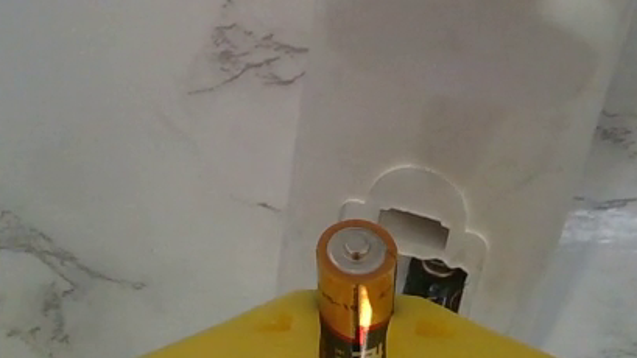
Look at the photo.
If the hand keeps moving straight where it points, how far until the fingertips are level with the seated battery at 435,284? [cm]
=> 1.4 cm forward.
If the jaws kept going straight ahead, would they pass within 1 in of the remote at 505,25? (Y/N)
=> N.
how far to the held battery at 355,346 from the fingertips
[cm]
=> Roughly 0.8 cm.
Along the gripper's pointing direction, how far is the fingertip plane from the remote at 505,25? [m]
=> It's 0.016 m.
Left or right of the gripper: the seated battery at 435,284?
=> Going by the photo, right.
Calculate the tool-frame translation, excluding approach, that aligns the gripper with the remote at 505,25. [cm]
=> Go 2.2 cm right and 4.3 cm up.
